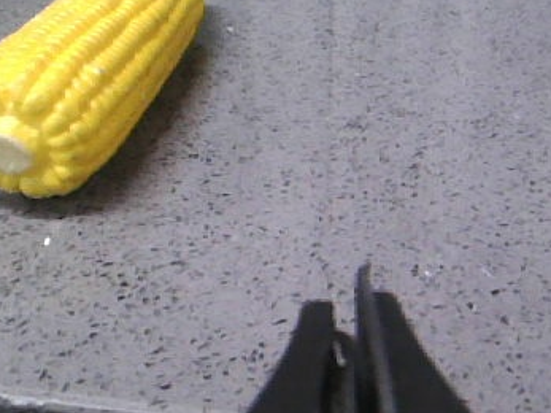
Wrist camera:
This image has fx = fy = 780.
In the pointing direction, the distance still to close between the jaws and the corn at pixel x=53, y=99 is 13 centimeters.
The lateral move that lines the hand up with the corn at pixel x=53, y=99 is 9 centimeters left.
